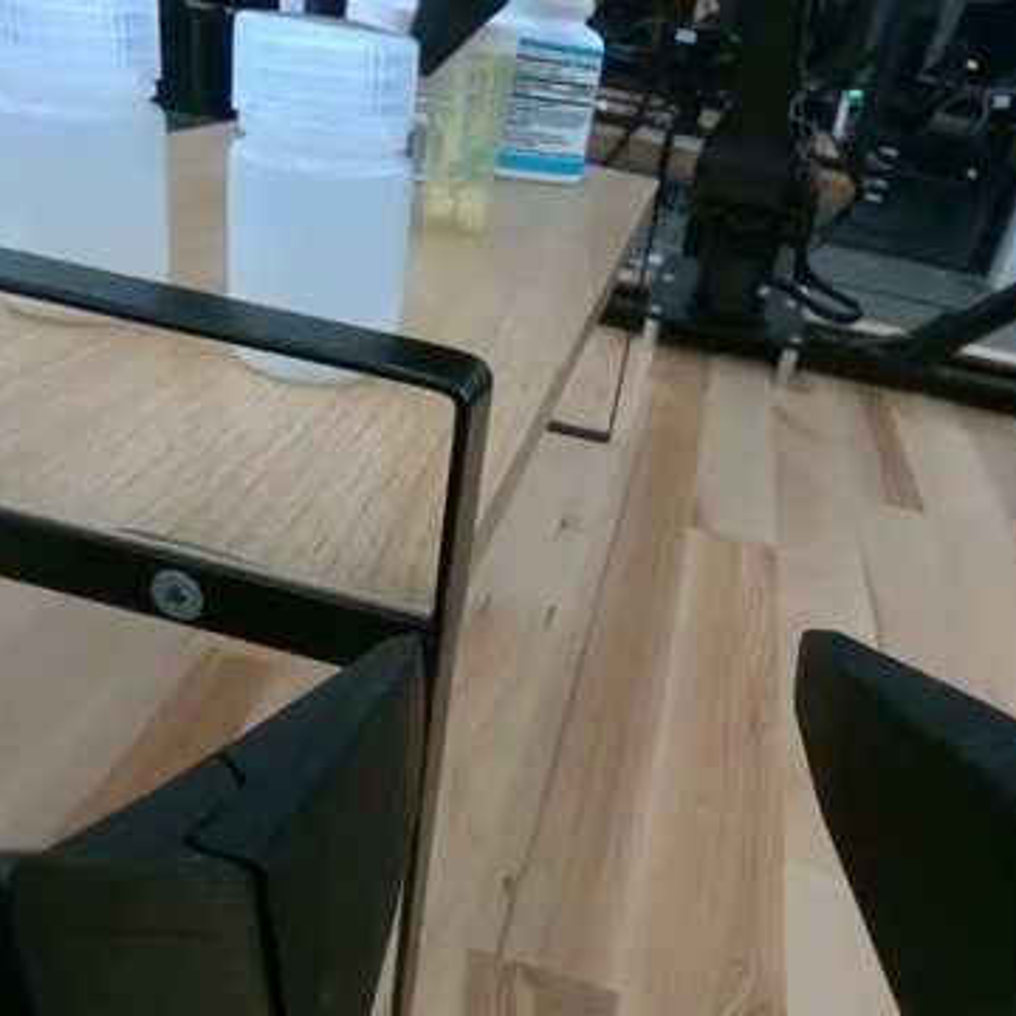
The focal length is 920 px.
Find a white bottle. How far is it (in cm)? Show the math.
Position in the image: (325, 71)
Edge pixels: (231, 166), (411, 174)
Apparent size = sqrt((411 - 231)^2 + (174 - 166)^2) = 180 px
True size: about 3.1 cm
Depth = focal length * true size / apparent size = 920 * 3.1 / 180 = 15.8 cm
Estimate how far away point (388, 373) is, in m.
0.103
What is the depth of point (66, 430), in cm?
14.5
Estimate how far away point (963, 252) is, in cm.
325.4
